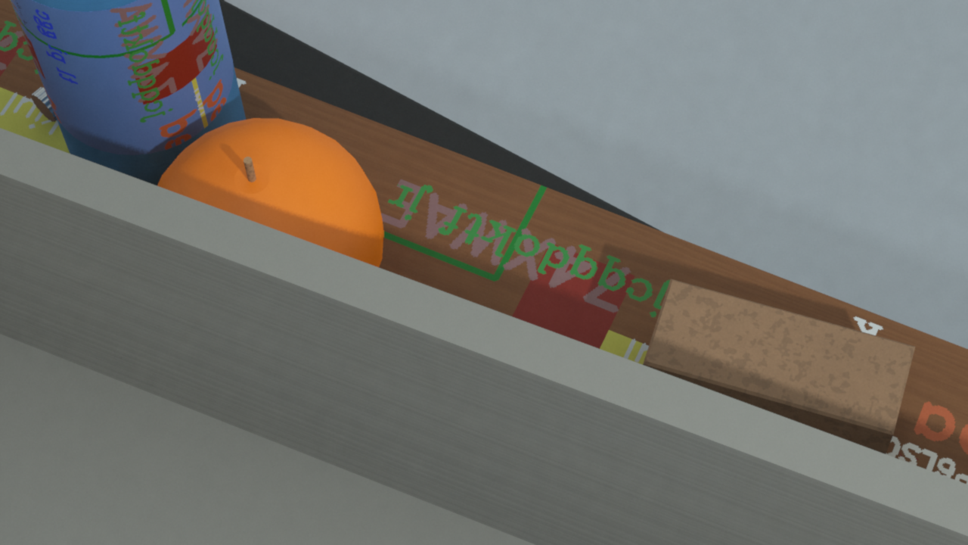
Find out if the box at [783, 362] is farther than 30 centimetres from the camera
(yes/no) yes
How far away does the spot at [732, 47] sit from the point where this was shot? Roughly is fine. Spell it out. one hundred seventy-four centimetres
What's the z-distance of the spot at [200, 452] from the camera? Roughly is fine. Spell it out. sixty centimetres
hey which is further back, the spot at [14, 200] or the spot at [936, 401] the spot at [936, 401]
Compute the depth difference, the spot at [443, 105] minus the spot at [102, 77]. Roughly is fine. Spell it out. one hundred fourteen centimetres
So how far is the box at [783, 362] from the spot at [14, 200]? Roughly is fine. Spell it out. twenty-three centimetres
